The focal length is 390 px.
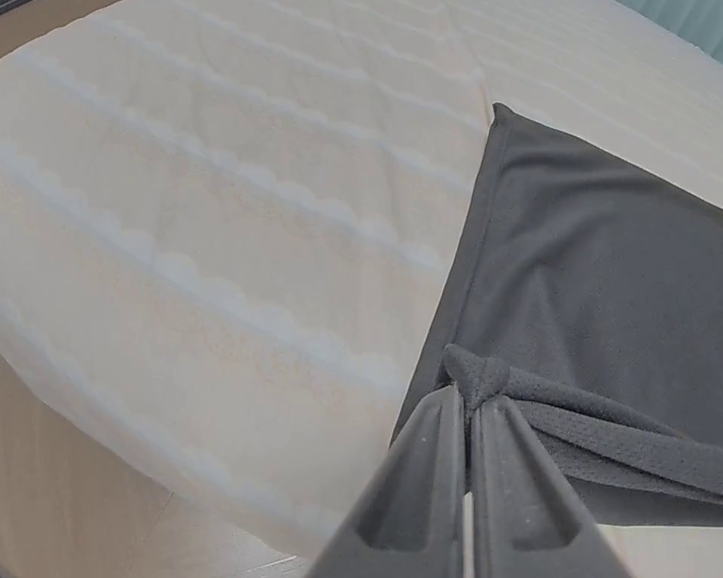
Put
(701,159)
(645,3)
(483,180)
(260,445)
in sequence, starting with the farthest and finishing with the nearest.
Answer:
(645,3)
(701,159)
(483,180)
(260,445)

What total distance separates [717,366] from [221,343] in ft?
0.961

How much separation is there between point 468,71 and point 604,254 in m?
0.250

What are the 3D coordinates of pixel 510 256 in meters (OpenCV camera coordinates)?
(0.087, -0.018, 0.219)

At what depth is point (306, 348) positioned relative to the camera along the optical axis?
195 millimetres

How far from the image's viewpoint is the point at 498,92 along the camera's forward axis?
0.343m

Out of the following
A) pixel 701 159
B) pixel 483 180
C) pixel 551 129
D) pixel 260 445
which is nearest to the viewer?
pixel 260 445

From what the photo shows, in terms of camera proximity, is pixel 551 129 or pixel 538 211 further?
pixel 551 129

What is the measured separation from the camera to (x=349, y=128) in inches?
10.94

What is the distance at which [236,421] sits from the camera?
17.9 centimetres

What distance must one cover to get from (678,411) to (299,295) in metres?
0.221

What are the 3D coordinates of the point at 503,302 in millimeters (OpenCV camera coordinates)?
(75, 9, 201)

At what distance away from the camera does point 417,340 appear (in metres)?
0.204

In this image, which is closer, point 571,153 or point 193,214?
point 193,214

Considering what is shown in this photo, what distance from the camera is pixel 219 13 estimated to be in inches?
13.45

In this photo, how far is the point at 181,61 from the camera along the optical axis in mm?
291

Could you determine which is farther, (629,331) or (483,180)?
(483,180)

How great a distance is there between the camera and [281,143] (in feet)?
0.851

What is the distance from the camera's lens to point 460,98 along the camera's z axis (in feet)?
1.056

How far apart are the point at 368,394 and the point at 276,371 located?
44mm

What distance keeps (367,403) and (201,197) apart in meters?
0.147

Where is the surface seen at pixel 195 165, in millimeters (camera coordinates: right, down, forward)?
(-107, -72, 237)

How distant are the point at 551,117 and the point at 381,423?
33.4cm
